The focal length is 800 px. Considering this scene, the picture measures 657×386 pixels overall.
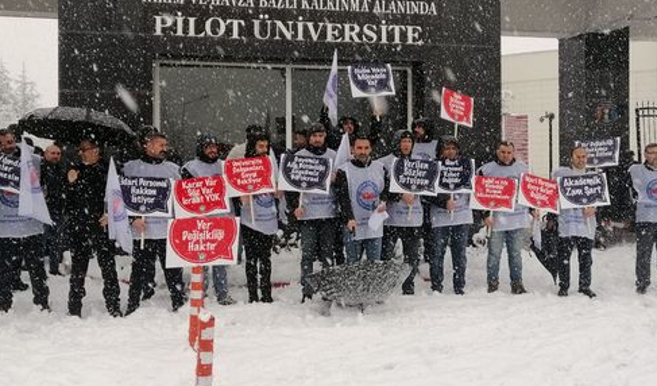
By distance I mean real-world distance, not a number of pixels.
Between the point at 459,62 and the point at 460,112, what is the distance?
2.77m

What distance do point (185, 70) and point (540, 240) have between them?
6.66m

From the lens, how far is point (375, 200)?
9077 millimetres

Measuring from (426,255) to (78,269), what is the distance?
4481 mm

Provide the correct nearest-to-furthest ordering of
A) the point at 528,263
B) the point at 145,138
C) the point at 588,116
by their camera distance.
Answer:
the point at 145,138, the point at 528,263, the point at 588,116

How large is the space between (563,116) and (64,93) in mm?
12209

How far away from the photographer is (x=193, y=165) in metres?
8.74

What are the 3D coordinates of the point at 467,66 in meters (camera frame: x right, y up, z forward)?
(2.44, 2.22, 13.94)

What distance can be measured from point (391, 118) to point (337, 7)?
7.15ft

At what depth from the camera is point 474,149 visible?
13816 mm

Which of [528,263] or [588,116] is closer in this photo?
[528,263]

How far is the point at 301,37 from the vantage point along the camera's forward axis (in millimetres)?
13276

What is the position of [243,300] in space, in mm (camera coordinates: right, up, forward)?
(-956, -1207, 9044)

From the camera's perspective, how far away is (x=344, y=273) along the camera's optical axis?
7993 millimetres

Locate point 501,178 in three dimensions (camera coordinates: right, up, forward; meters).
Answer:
(2.05, 0.17, 9.45)

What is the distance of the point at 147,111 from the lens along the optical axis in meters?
12.7

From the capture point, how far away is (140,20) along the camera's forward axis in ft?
41.4

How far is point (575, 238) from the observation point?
9.37 metres

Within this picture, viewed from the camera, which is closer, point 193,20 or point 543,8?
point 193,20

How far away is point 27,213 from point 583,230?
608cm

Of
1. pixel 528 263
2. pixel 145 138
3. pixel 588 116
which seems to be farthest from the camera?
pixel 588 116

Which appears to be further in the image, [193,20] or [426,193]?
[193,20]

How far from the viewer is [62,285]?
9.85 metres
